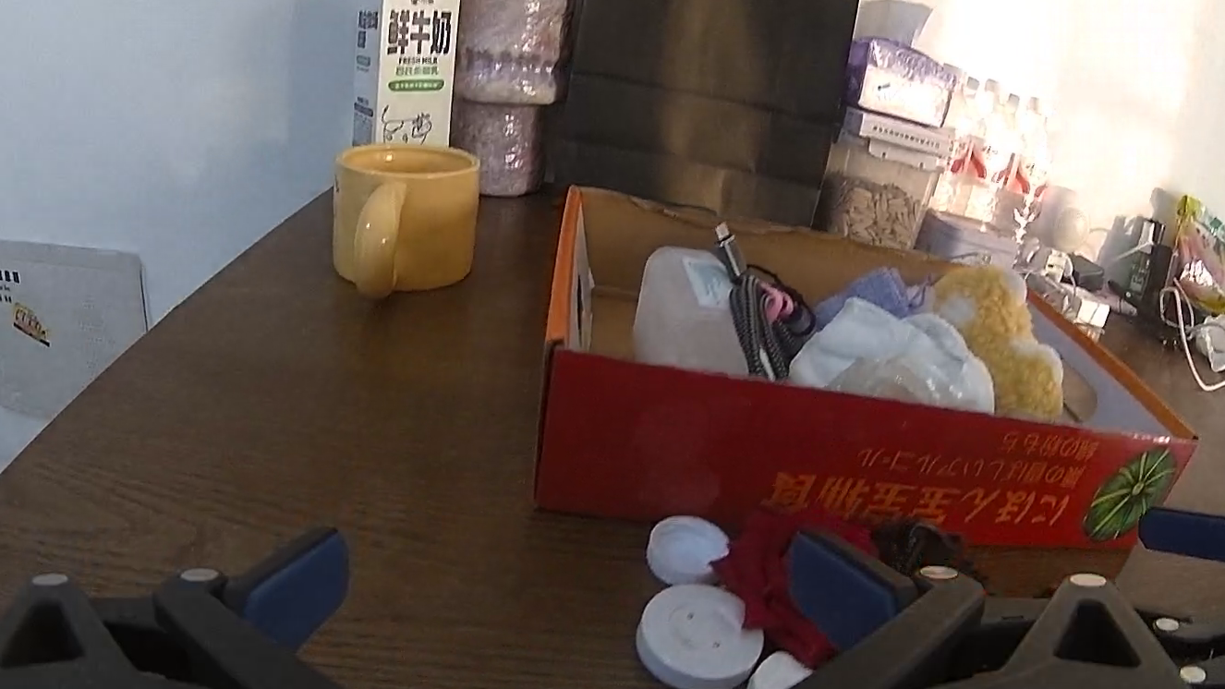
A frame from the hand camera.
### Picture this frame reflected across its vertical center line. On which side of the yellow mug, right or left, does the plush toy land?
left

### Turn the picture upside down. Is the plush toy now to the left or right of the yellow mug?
left

